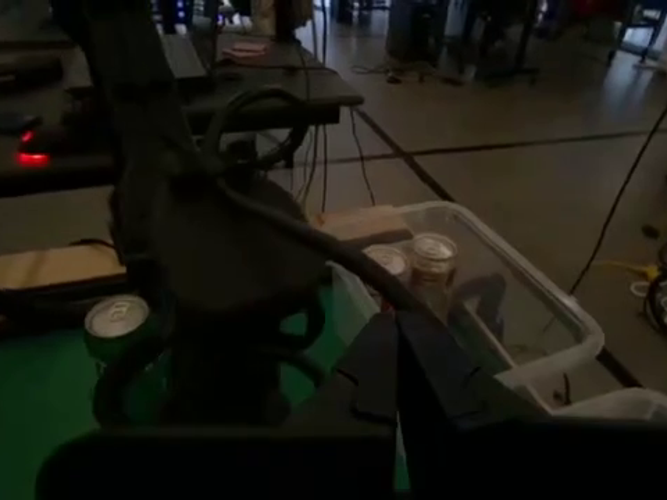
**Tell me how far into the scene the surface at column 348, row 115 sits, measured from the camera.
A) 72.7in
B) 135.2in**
B

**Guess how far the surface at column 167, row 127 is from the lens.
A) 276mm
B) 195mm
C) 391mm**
A

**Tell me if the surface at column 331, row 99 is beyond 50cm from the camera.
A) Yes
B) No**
A

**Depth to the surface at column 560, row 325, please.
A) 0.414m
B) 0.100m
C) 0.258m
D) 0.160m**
A

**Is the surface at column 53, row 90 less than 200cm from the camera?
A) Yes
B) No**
A

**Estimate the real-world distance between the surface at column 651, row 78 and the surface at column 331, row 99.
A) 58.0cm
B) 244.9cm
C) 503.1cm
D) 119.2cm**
C

